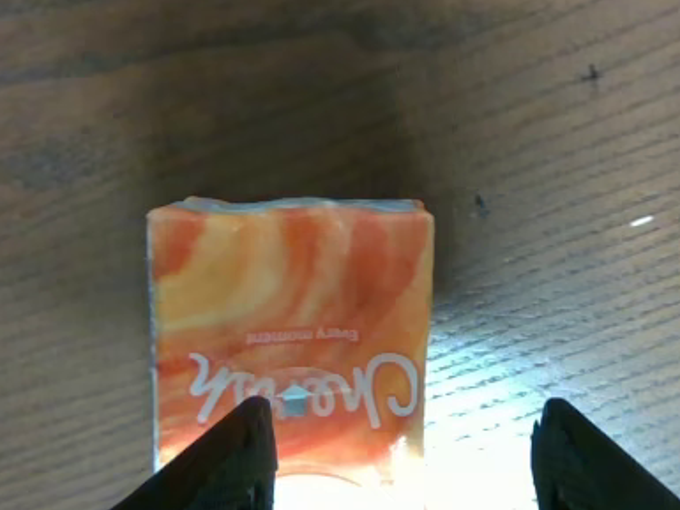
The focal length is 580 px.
jaw tip to the orange pack distance (cm): 3.0
